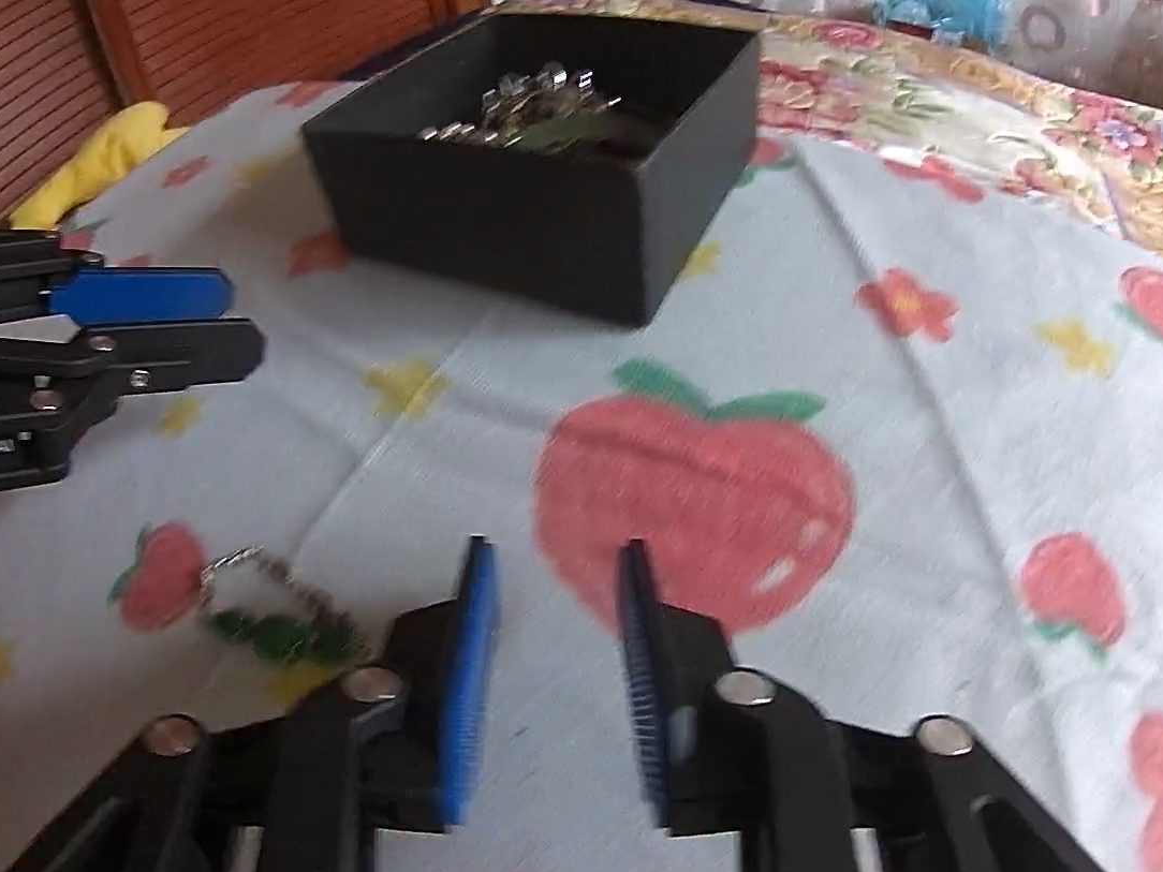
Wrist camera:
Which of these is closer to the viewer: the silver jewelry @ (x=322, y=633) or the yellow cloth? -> silver jewelry
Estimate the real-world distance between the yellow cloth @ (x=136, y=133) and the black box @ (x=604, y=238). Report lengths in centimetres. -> 61
